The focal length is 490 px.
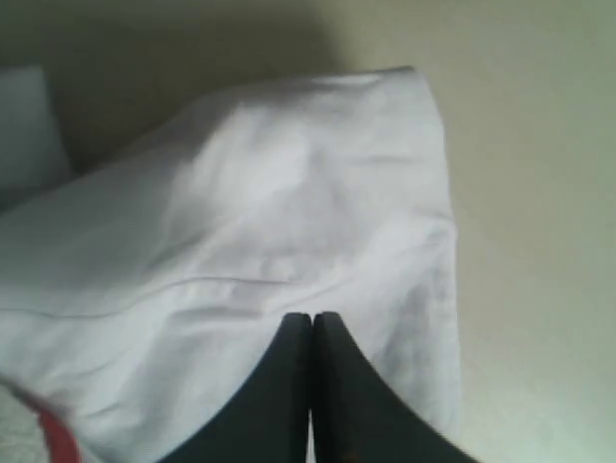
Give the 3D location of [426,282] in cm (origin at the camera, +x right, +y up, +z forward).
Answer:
(4.5, -1.9, 18.7)

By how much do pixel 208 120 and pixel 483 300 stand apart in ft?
0.41

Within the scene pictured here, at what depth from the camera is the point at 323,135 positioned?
16.3 centimetres

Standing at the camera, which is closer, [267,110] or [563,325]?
[267,110]

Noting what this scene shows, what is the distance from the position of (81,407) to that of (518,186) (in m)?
0.18

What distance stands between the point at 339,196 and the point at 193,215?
51mm

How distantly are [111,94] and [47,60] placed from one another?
2.0 centimetres

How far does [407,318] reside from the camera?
18.6 cm

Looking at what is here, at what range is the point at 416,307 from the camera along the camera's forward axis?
0.19 meters

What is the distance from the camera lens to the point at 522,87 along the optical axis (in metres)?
0.20

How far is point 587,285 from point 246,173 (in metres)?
0.15

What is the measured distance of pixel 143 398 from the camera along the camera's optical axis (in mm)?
160

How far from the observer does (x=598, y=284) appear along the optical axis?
0.21 meters

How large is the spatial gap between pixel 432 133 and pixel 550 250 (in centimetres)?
7.4

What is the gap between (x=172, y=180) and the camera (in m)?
0.15

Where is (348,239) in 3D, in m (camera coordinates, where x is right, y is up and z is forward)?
(0.014, -0.003, 0.171)

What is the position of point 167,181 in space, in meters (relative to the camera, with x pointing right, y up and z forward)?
(-0.042, 0.015, 0.146)

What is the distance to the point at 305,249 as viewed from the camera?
0.17m

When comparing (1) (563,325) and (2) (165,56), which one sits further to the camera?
(1) (563,325)

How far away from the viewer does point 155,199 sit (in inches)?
5.76
